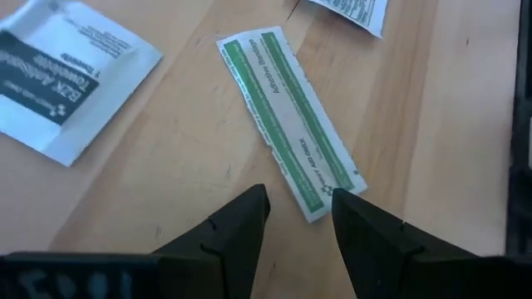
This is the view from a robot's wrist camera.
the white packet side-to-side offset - Left: 7.8 cm
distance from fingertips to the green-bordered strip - 3.4 cm
